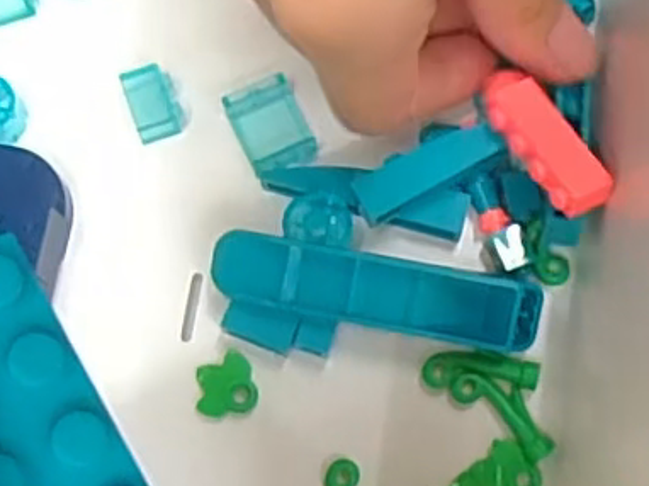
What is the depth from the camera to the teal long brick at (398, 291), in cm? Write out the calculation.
Edges: (212, 279), (535, 337)
True size across the view: about 7.2 cm
Size in pixels = sqrt((535 - 212)^2 + (337 - 279)^2) = 328 px
Focal length: about 990 px
Depth = focal length * true size / size in pixels = 990 * 7.2 / 328 = 21.7 cm
